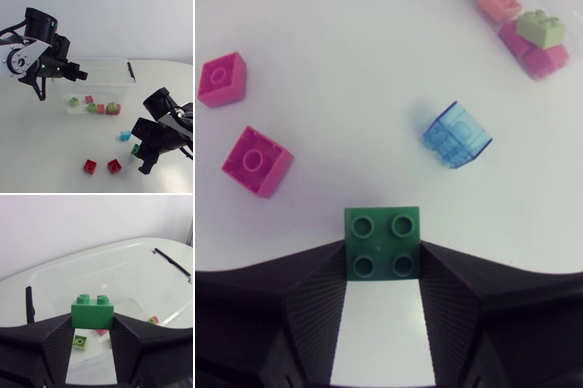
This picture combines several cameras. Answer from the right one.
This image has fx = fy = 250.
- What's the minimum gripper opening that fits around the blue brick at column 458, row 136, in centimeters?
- 3.0 centimeters.
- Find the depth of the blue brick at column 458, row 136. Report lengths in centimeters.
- 13.0 centimeters.
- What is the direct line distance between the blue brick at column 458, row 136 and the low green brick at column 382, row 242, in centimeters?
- 7.2 centimeters.
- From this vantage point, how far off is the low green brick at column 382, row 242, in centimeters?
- 9.9 centimeters.
